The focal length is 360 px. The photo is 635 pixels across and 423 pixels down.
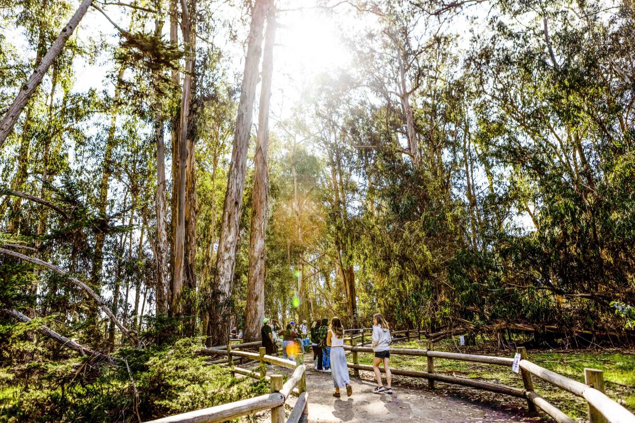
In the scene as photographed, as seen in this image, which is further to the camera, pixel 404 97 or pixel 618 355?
pixel 404 97

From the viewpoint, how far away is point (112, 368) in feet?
14.5

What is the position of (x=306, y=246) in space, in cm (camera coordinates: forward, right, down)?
(2478, -79, 243)

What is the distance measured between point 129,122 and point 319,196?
11.7 metres

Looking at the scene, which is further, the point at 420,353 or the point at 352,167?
the point at 352,167

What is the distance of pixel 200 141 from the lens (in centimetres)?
1867

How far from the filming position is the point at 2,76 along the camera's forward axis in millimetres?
12258

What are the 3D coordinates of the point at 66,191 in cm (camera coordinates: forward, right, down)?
(596, -416, -34)

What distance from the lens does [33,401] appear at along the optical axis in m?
4.33

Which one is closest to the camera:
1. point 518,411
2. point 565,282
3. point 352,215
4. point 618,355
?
point 518,411

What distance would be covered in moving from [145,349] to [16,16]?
1235 centimetres

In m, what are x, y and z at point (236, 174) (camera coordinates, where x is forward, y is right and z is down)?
(12.34, -2.78, -1.28)

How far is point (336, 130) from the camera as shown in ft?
68.0

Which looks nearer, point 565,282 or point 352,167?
point 565,282

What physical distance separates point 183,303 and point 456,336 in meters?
9.28

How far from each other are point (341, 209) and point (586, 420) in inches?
642

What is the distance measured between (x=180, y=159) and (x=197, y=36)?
5073mm

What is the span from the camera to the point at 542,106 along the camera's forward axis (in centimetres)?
1364

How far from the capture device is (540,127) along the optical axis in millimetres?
13539

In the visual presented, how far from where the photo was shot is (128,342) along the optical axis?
5988 millimetres

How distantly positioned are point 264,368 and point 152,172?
1424 centimetres

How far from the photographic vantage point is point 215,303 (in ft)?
36.9

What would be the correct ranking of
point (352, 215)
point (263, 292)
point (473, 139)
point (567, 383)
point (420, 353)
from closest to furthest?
point (567, 383), point (420, 353), point (263, 292), point (473, 139), point (352, 215)
